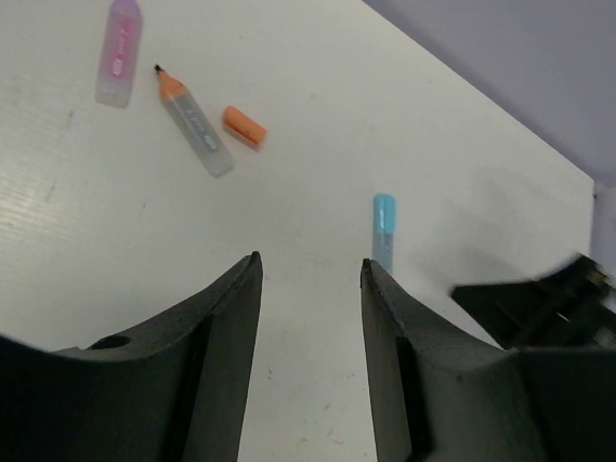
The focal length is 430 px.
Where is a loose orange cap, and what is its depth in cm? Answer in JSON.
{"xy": [245, 127], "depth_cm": 38.2}
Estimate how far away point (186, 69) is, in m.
0.374
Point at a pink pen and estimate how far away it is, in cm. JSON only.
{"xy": [119, 45], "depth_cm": 33.6}
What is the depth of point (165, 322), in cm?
8.7
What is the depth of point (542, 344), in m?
0.339
